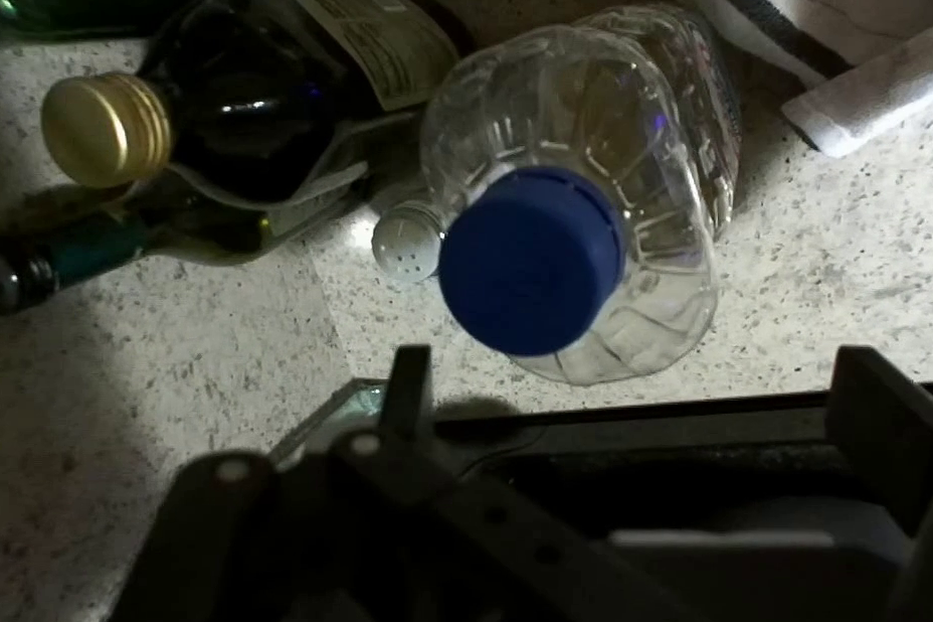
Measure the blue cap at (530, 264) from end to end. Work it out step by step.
True span ~ 4.6 cm
Edges: (466, 329), (603, 193)
Span in pixels = sqrt((603 - 466)**2 + (329 - 193)**2) = 193 px
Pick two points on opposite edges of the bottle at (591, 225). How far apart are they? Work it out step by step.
True span ~ 9.7 cm
Edges: (563, 27), (614, 379)
Span in pixels = sqrt((614 - 563)**2 + (379 - 27)**2) = 356 px
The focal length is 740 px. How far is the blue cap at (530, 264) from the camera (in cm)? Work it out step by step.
Depth = focal length * true span / span in pixels = 740 * 4.6 / 193 = 17.6 cm
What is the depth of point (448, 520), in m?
0.09
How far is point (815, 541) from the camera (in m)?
0.10
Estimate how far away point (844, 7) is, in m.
0.34
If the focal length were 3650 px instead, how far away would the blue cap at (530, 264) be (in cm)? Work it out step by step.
Depth = focal length * true span / span in pixels = 3650 * 4.6 / 193 = 87.0 cm
